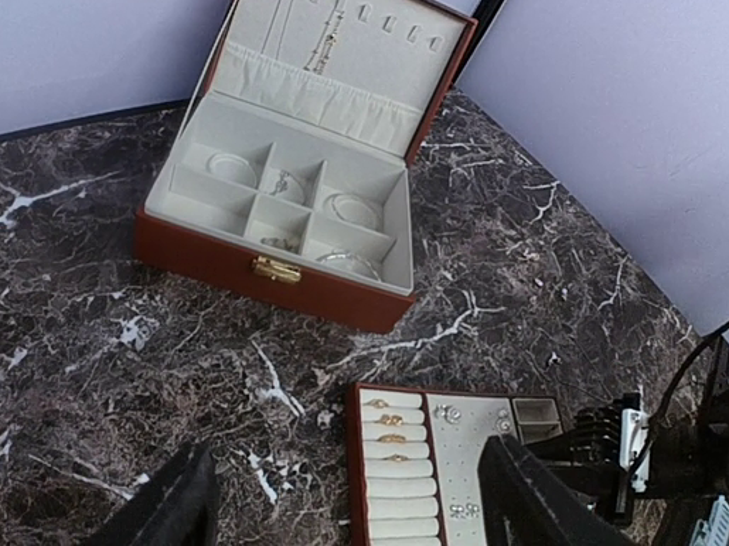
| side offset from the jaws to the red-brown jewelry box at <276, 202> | 2.4 inches left |
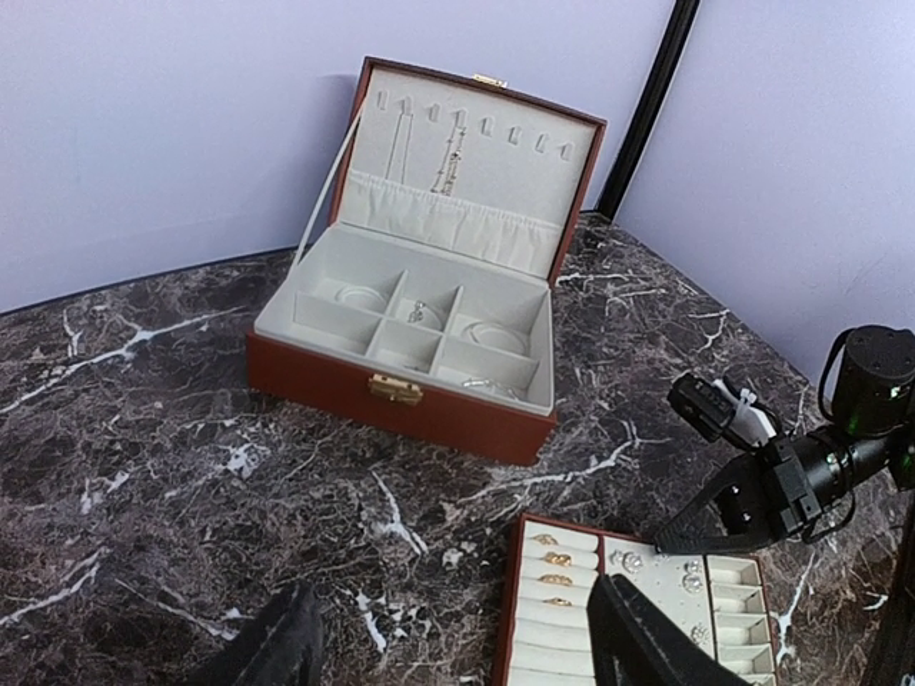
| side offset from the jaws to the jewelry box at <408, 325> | 1.4 inches left |
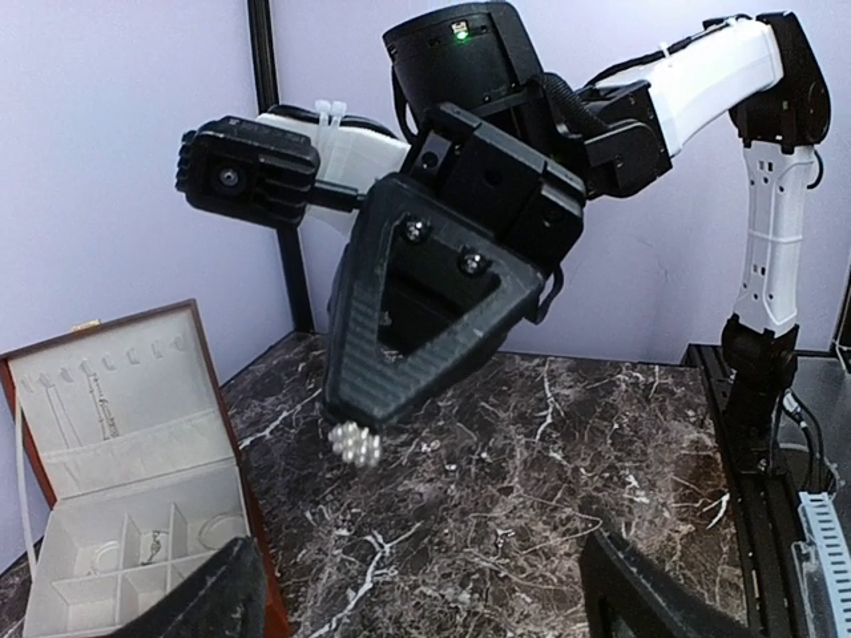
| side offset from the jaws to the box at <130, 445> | 11.5 inches left |
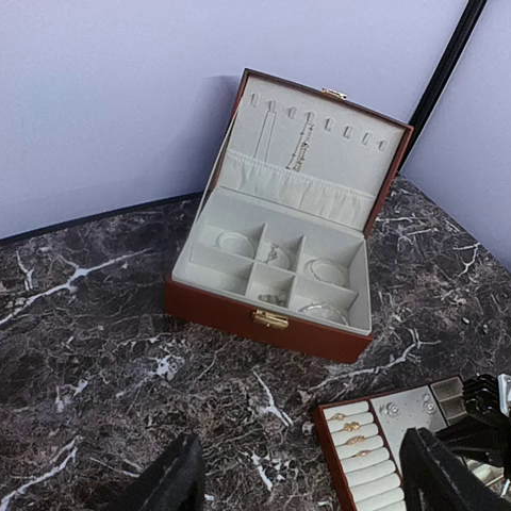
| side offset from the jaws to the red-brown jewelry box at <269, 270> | 1.4 inches left |
